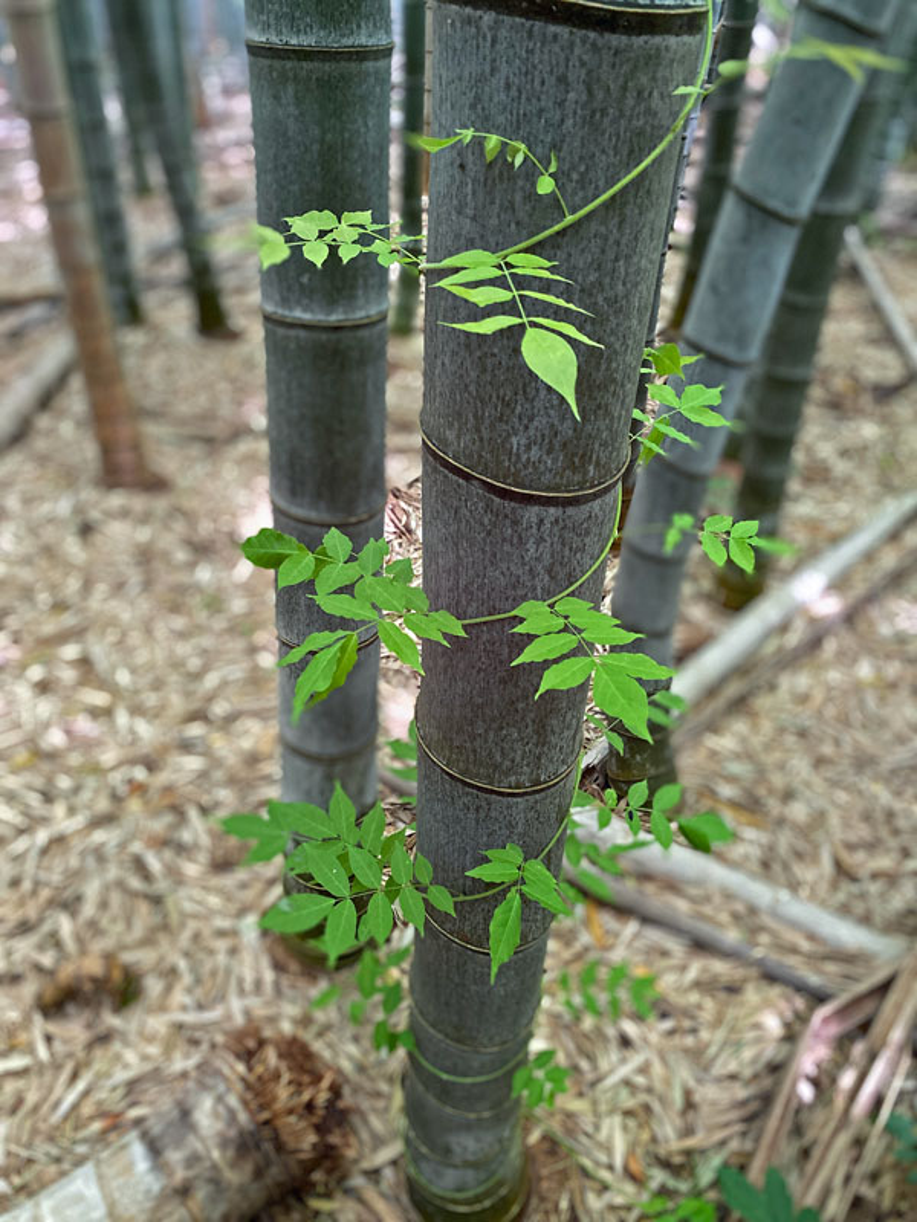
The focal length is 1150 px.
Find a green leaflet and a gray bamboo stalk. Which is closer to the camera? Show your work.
Green leaflet: pixel (505, 931), depth ≈ 78.8 cm
Gray bamboo stalk: pixel (798, 338), depth ≈ 175.1 cm
Compare the depths: 78.8 < 175.1
Closer to the camera: green leaflet
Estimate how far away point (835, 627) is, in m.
1.92
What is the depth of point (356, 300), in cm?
94.1
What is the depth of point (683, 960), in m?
1.34
